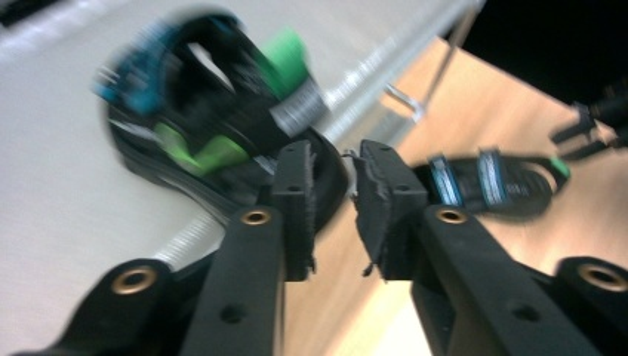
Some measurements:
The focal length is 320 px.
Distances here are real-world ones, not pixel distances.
How far is it from the point at (375, 92) over to the point at (584, 192)? Tell me briefly.
Answer: That's roughly 362 millimetres.
depth of the point at (584, 192)
Tell me briefly.
Answer: The camera is 411 millimetres from the point at (584, 192).
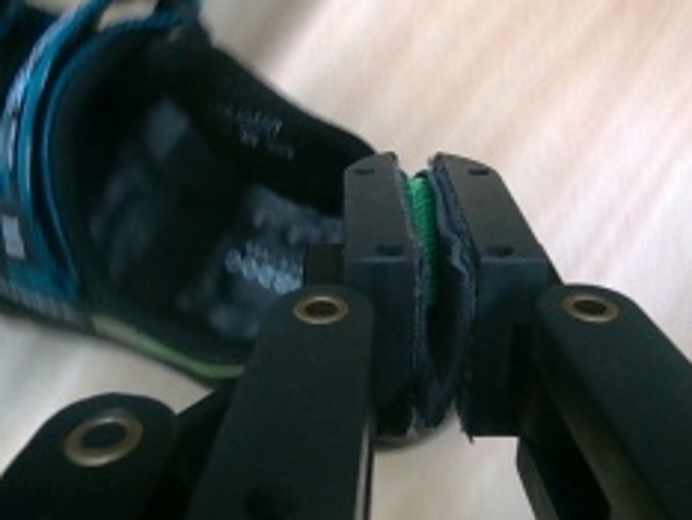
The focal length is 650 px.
How far is it from the point at (616, 215) over to the point at (7, 387)? Tell me briefly.
Answer: That's roughly 195 millimetres.
depth of the point at (616, 215)
Tell me briefly.
Answer: The camera is 203 millimetres from the point at (616, 215).
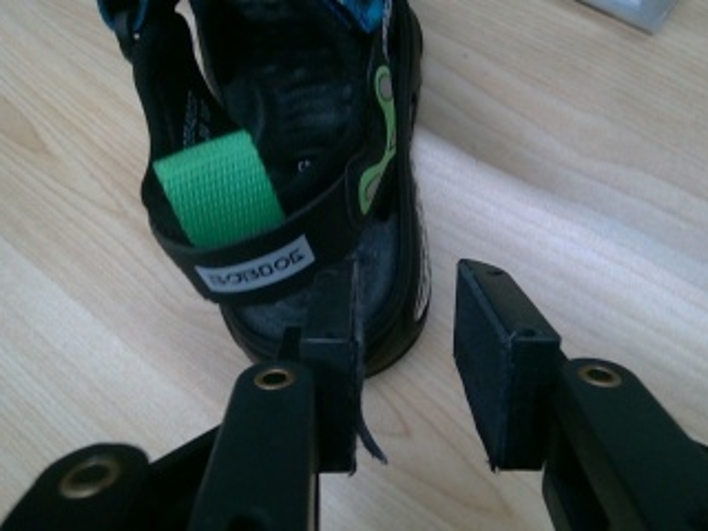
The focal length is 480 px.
How far is it from the point at (580, 133) over to the point at (186, 167)? Tell me briefly.
Answer: That's roughly 153 millimetres.
depth of the point at (461, 443)
Tell me briefly.
Answer: The camera is 160 millimetres from the point at (461, 443).
